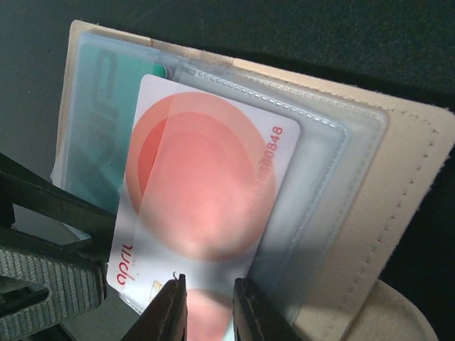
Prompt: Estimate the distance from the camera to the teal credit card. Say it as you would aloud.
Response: one hundred twenty-three millimetres

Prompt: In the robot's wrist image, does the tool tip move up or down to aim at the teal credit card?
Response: up

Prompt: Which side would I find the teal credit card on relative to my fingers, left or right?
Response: left

